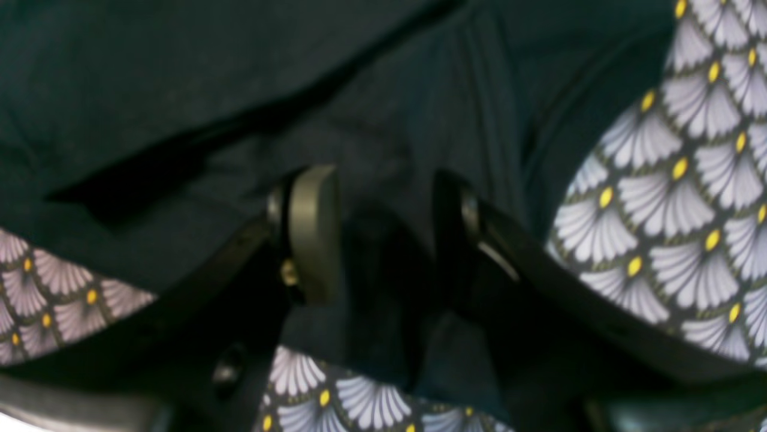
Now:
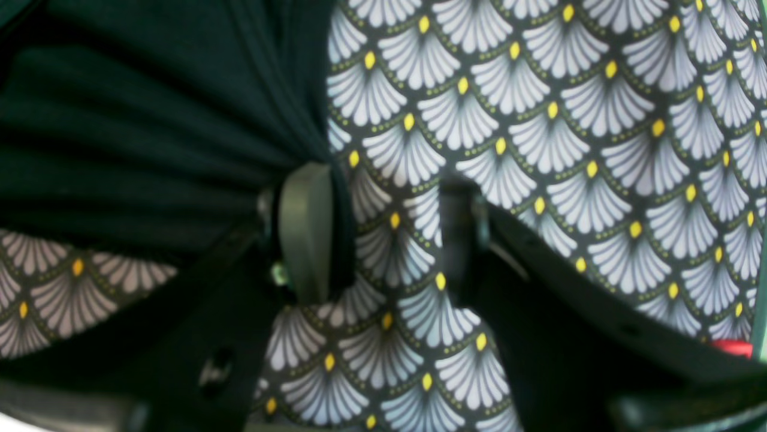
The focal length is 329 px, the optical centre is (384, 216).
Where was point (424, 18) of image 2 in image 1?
out of view
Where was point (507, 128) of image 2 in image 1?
out of view
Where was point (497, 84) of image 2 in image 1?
out of view
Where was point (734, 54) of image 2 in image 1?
out of view
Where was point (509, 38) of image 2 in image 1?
out of view
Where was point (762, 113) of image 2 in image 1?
out of view
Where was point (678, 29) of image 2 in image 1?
out of view
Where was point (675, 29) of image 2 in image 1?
out of view
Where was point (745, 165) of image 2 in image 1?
out of view
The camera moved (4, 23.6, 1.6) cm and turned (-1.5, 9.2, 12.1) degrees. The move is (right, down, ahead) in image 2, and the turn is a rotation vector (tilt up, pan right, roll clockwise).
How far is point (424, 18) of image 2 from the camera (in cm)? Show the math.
Match in image 1: out of view, so can't triangulate
Estimated depth: about 13.6 cm
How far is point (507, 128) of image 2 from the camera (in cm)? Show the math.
Match in image 1: out of view, so can't triangulate
Estimated depth: about 13.7 cm
